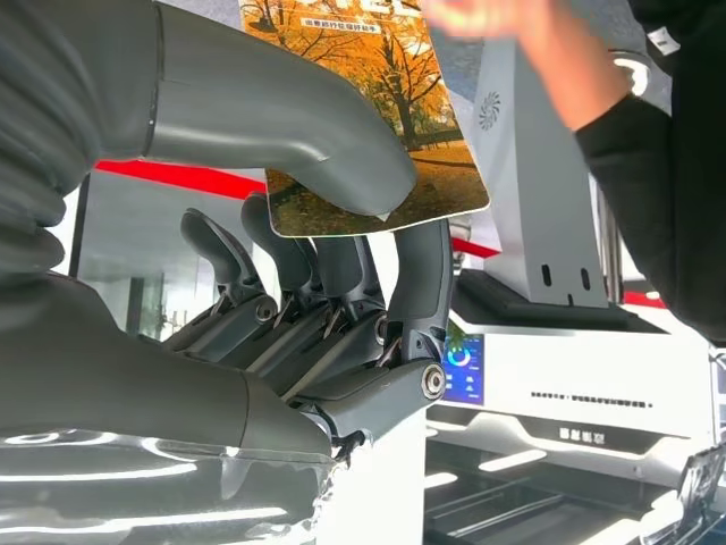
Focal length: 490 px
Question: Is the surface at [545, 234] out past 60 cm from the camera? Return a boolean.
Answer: True

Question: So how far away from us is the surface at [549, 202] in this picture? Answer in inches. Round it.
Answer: Approximately 40 in

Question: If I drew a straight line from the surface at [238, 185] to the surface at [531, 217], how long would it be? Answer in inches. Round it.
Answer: Approximately 23 in

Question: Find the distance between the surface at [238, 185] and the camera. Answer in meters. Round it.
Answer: Approximately 0.78 m

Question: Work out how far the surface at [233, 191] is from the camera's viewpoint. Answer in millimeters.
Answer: Approximately 785 mm

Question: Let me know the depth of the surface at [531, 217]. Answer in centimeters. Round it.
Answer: Approximately 99 cm

